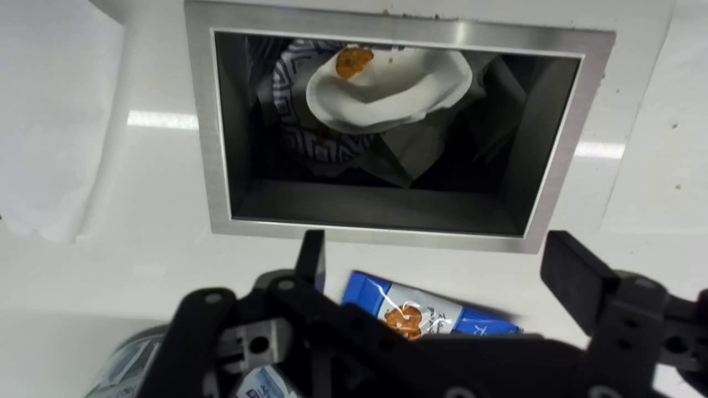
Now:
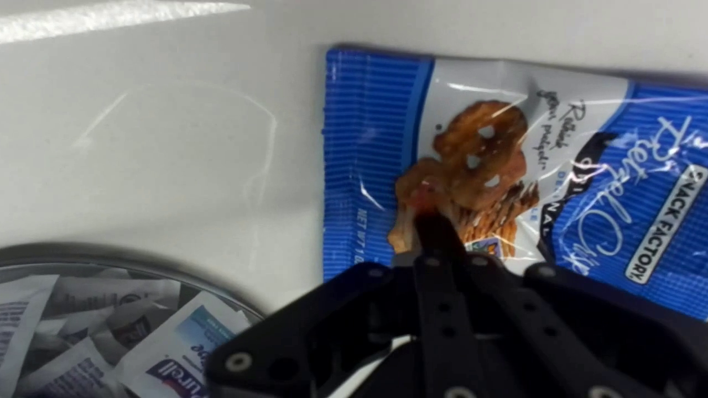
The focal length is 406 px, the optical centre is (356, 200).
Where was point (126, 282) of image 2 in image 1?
hidden
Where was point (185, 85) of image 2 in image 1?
hidden
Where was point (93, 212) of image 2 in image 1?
hidden
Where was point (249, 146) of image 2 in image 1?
hidden
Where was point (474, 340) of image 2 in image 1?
on the gripper
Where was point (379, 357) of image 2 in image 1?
on the gripper
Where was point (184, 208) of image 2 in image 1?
hidden
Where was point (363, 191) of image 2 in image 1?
hidden
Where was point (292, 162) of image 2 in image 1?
hidden
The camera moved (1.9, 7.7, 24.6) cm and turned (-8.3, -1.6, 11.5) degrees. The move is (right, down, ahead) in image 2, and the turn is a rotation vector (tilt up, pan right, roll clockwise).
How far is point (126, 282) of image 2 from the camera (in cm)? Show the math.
In image 1: hidden, so can't triangulate
Depth ≈ 18.5 cm
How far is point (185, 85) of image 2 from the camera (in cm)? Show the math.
In image 1: hidden, so can't triangulate
Depth ≈ 14.9 cm
